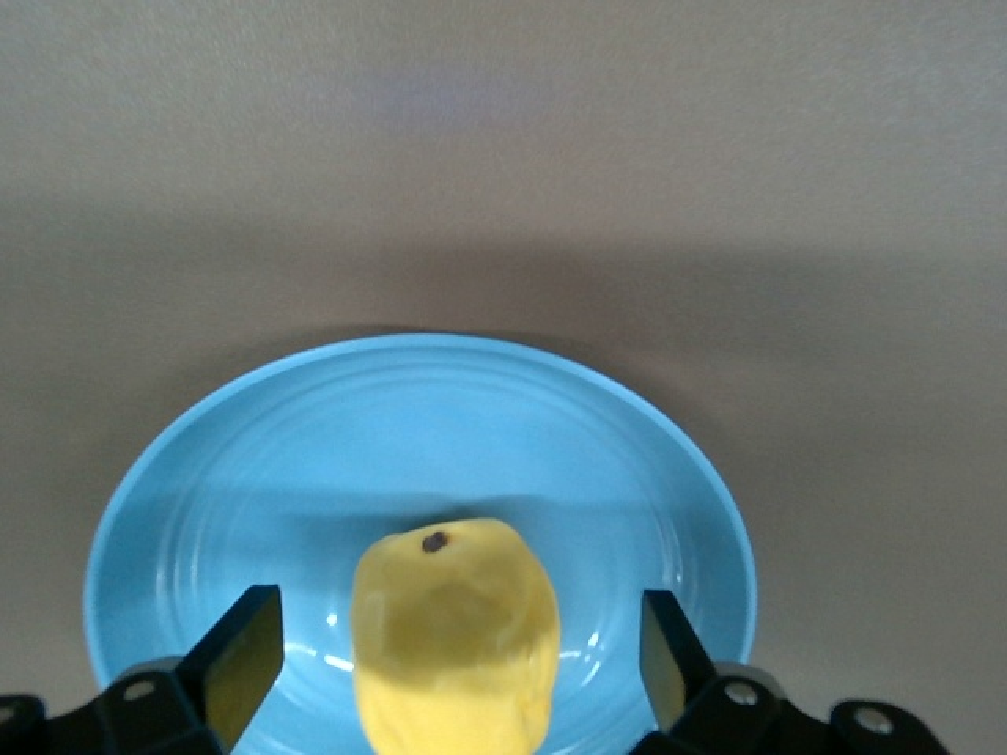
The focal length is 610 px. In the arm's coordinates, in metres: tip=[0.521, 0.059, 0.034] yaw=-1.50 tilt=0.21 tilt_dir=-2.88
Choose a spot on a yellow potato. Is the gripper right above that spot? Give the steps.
Yellow potato: pixel (453, 631)
Where the gripper would land: (467, 601)
Offset right in the picture ≈ -0.003 m
Offset up in the picture ≈ 0.000 m
Picture right, in the arm's axes = (cos(yaw), sin(yaw)) = (cos(-1.50), sin(-1.50)) = (0.071, -0.997)
Picture up, in the arm's axes = (-sin(yaw), cos(yaw)) = (0.997, 0.071)
Move = offset right × picture right + offset up × picture up = -0.003 × (0.071, -0.997) + 0.000 × (0.997, 0.071) = (0.000, 0.003) m
Target = tip + move = (0.521, 0.059) + (0.000, 0.003) = (0.521, 0.062) m
Distance to move = √(0.000² + 0.003²) = 0.003 m
Lined up (within 0.02 m)? 0.003 < 0.02, so yes
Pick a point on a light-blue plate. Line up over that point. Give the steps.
Light-blue plate: pixel (317, 456)
Where the gripper would land: (467, 601)
Offset right in the picture ≈ -0.044 m
Offset up in the picture ≈ 0.029 m
Picture right, in the arm's axes = (cos(yaw), sin(yaw)) = (cos(-1.50), sin(-1.50)) = (0.071, -0.997)
Picture up, in the arm's axes = (-sin(yaw), cos(yaw)) = (0.997, 0.071)
Move = offset right × picture right + offset up × picture up = -0.044 × (0.071, -0.997) + 0.029 × (0.997, 0.071) = (0.026, 0.046) m
Target = tip + move = (0.521, 0.059) + (0.026, 0.046) = (0.547, 0.105) m
Distance to move = √(0.026² + 0.046²) = 0.053 m
Lined up to begin with (within 0.02 m)? 0.053 ≥ 0.02, so no
